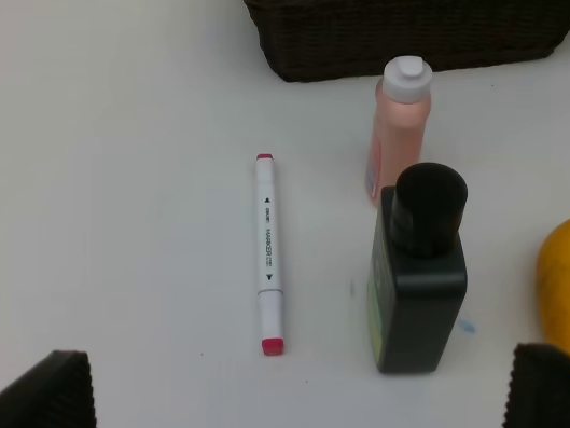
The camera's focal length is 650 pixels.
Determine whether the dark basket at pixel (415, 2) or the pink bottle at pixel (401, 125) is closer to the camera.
It looks like the pink bottle is nearer.
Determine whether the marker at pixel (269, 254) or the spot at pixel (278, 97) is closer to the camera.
It looks like the marker at pixel (269, 254) is nearer.
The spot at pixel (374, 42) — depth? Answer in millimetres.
It's roughly 495 millimetres from the lens.
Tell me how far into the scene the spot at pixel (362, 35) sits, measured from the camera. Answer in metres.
Its depth is about 0.486 metres.
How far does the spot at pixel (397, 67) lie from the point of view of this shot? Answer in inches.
Estimated at 14.6 inches.
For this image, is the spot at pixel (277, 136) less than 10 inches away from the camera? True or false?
False
